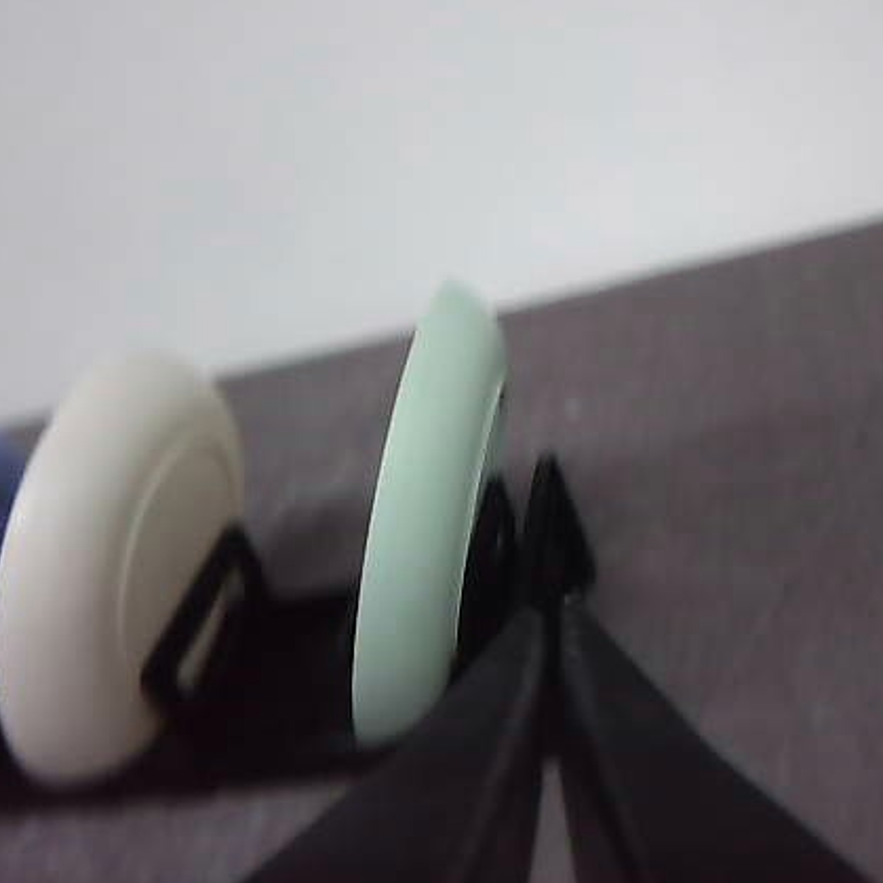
<question>Suppose the planner mirrors the frame horizontally. Which side, right or left, holds the white plate at <135, 473>?</question>
<answer>Right.</answer>
<question>The white plate at <135, 473> sits toward which compass direction, east or west, if this photo was taken with the camera level and looking north?</question>
<answer>West.</answer>
